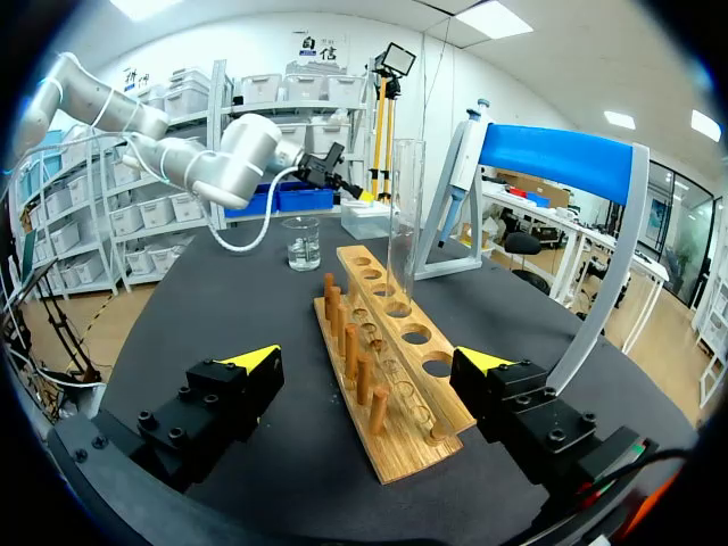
What's the camera's distance to the spot at column 548, row 191?
Answer:
Around 91.8 in.
Along the viewing direction, how far away is the spot at column 205, row 266?
Answer:
I'd say 16.2 in.
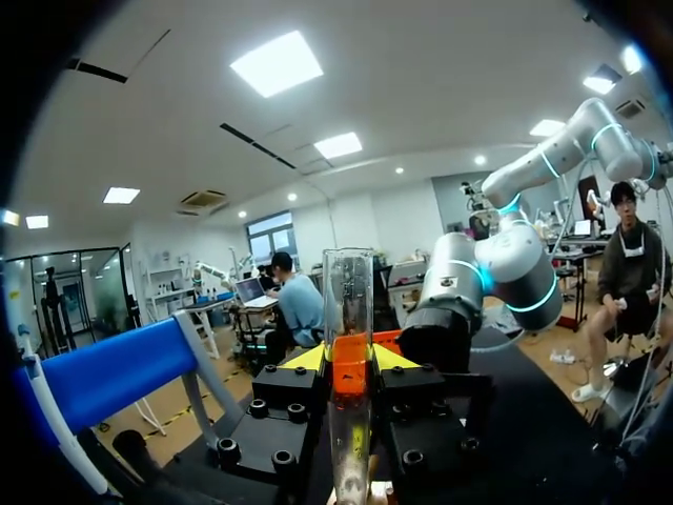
What's the camera's distance to the spot at column 352, row 221?
Answer:
Around 204.7 in.
Along the viewing direction, how far away is the spot at column 502, row 321?
Answer:
I'd say 72.2 in.
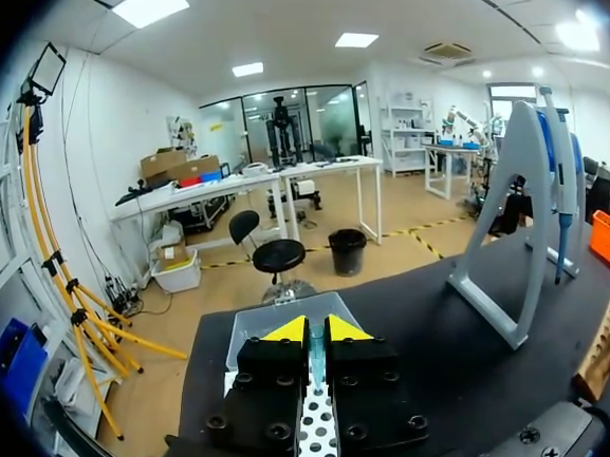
What's the camera's distance to the spot at column 257, row 68?
Answer:
Around 138.2 in.
Along the viewing direction, how far away is the spot at column 363, row 96?
Answer:
I'd say 186.5 in.
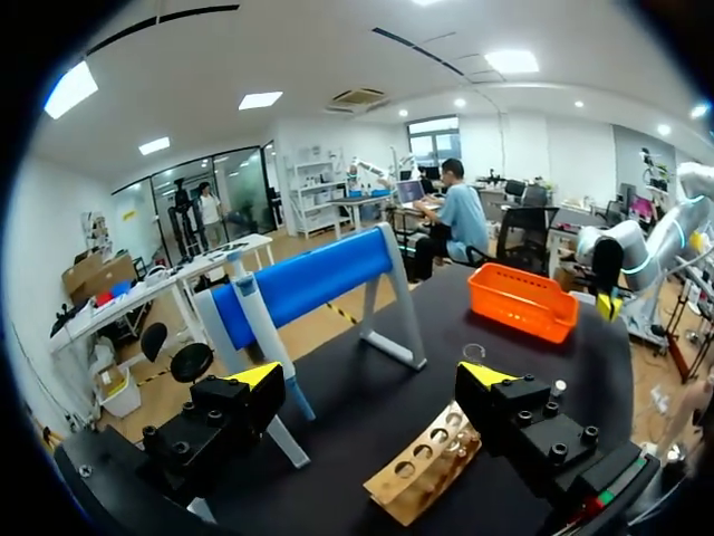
What's the camera's distance to the spot at column 328, row 235?
Answer:
Around 175.4 in.
Along the viewing direction, how far away is the spot at column 182, row 201?
Answer:
I'd say 81.2 in.
